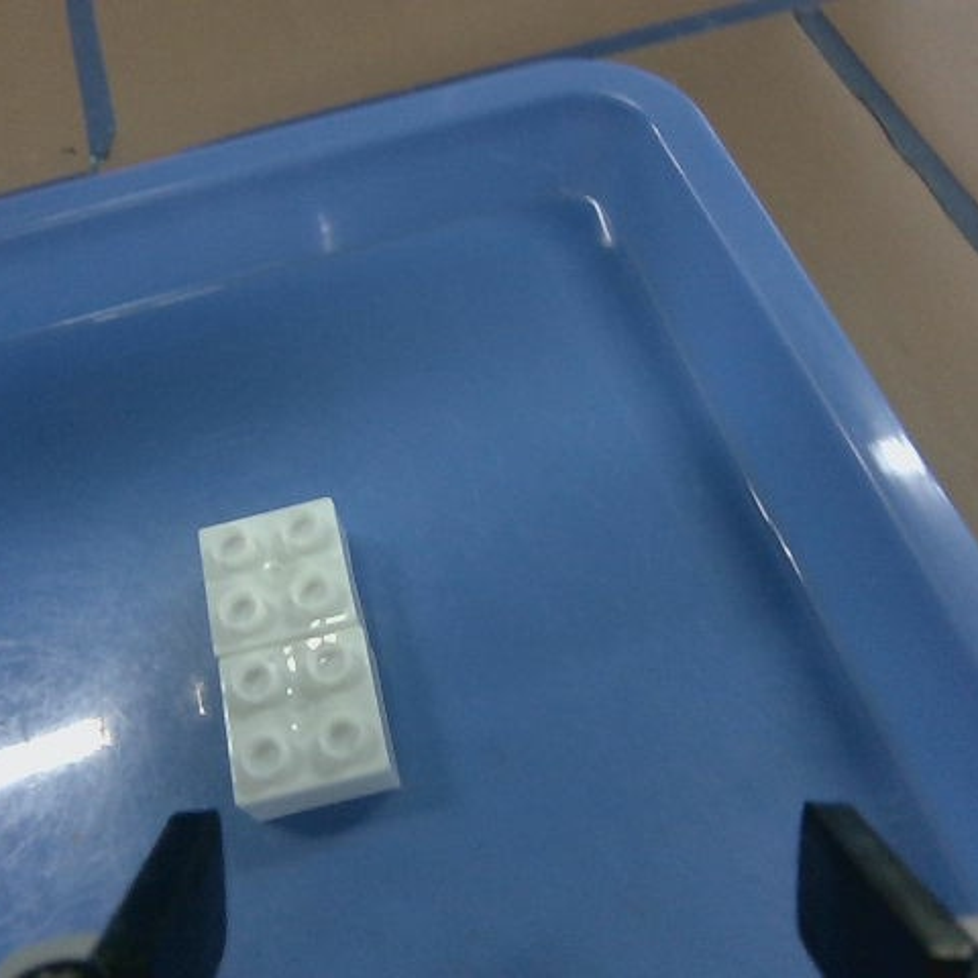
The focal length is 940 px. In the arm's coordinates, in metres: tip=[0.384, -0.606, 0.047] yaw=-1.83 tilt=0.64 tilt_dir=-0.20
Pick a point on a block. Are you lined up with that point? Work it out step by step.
Block: pixel (306, 732)
Spot straight below the gripper: (507, 879)
Error right in the image ≈ -0.040 m
Error up in the image ≈ 0.026 m
Image right, in the arm's axes = (cos(yaw), sin(yaw)) = (cos(-1.83), sin(-1.83)) = (-0.256, -0.967)
Image up, in the arm's axes = (-sin(yaw), cos(yaw)) = (0.967, -0.256)
Move = error right × image right + error up × image up = -0.040 × (-0.256, -0.967) + 0.026 × (0.967, -0.256) = (0.035, 0.032) m
Goal = tip + move = (0.384, -0.606) + (0.035, 0.032) = (0.419, -0.574) m
Distance to move = √(0.035² + 0.032²) = 0.047 m
Lined up (within 0.02 m)? 0.047 ≥ 0.02, so no
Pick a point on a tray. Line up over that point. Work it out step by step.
Tray: pixel (679, 591)
Spot straight below the gripper: (507, 879)
Error right in the image ≈ 0.044 m
Error up in the image ≈ 0.061 m
Image right, in the arm's axes = (cos(yaw), sin(yaw)) = (cos(-1.83), sin(-1.83)) = (-0.256, -0.967)
Image up, in the arm's axes = (-sin(yaw), cos(yaw)) = (0.967, -0.256)
Move = error right × image right + error up × image up = 0.044 × (-0.256, -0.967) + 0.061 × (0.967, -0.256) = (0.048, -0.058) m
Goal = tip + move = (0.384, -0.606) + (0.048, -0.058) = (0.432, -0.664) m
Distance to move = √(0.048² + (-0.058)²) = 0.075 m
Lined up already (within 0.02 m)? 0.075 ≥ 0.02, so no
